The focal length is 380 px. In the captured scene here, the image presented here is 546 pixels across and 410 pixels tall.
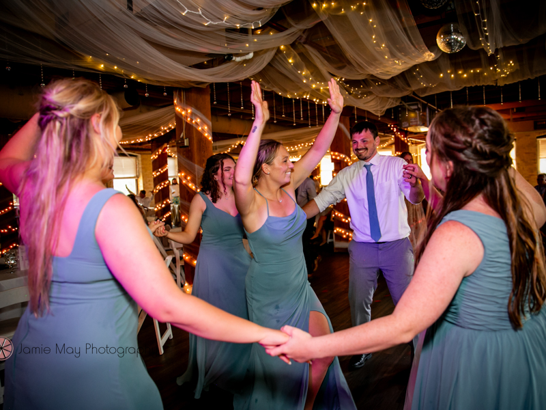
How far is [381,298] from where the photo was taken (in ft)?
14.7

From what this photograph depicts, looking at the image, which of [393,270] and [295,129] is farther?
[295,129]

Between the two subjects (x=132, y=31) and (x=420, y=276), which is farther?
(x=132, y=31)

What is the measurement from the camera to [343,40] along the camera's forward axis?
3478 mm

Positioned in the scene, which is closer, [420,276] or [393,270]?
[420,276]

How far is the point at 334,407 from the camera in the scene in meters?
2.01

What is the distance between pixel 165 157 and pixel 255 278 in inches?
337

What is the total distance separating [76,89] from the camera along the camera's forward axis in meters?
1.00

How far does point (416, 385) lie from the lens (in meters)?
1.19

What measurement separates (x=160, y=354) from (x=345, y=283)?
282 centimetres

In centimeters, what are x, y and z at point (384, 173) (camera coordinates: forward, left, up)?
(289, -85, 24)

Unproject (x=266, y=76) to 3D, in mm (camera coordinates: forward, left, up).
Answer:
(4271, 71, 1426)

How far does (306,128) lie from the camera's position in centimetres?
929

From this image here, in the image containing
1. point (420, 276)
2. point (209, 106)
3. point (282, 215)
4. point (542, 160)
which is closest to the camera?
point (420, 276)

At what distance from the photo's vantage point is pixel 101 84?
17.1 ft

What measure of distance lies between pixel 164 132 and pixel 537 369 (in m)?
7.64

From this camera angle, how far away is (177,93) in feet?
14.7

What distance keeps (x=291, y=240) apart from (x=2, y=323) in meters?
2.44

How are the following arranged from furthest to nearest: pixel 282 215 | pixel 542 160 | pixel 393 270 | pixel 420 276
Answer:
pixel 542 160
pixel 393 270
pixel 282 215
pixel 420 276

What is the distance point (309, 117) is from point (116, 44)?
6261 millimetres

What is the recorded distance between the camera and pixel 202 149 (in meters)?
4.51

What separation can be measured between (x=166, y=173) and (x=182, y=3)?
7.84 metres

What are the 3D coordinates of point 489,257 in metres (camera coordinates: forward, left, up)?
(1.01, -0.58, -0.14)
